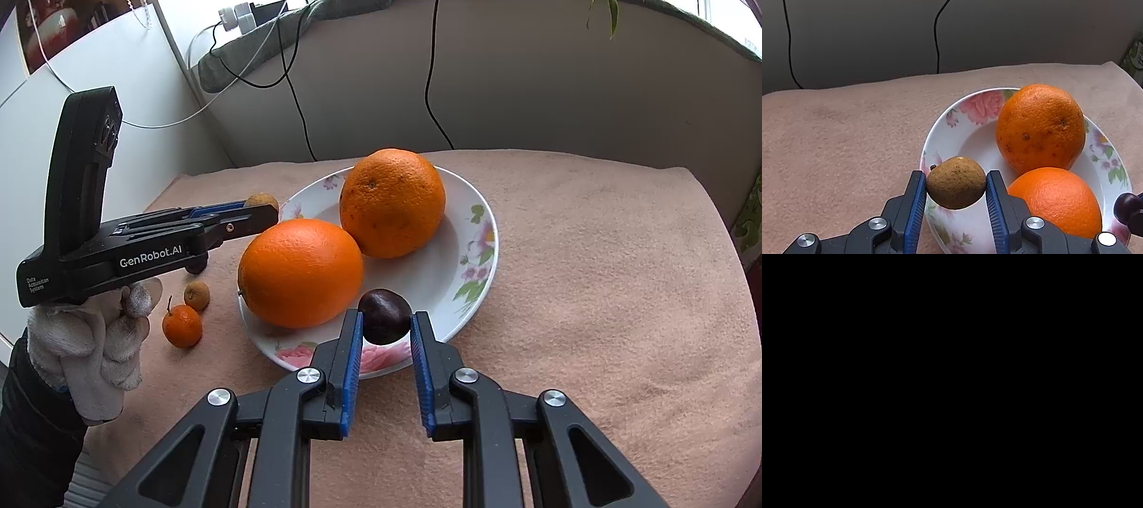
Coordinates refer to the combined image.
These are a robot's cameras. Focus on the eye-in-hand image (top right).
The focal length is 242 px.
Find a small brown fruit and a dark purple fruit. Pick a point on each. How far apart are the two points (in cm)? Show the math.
Small brown fruit: at (956, 187), depth ≈ 10.9 cm
Dark purple fruit: at (1126, 204), depth ≈ 12.7 cm
Difference in the image plane ≈ 12.0 cm
Depth difference = 12.7 − 10.9 = 1.8 cm
Total distance = √(difference in the image plane² + depth difference²) = √(12.0² + 1.8²) = 12.1 cm
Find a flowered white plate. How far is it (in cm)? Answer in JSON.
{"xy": [961, 241], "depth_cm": 12.9}
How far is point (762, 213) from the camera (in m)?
0.12
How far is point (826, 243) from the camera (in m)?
0.07
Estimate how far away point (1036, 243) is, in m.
0.07
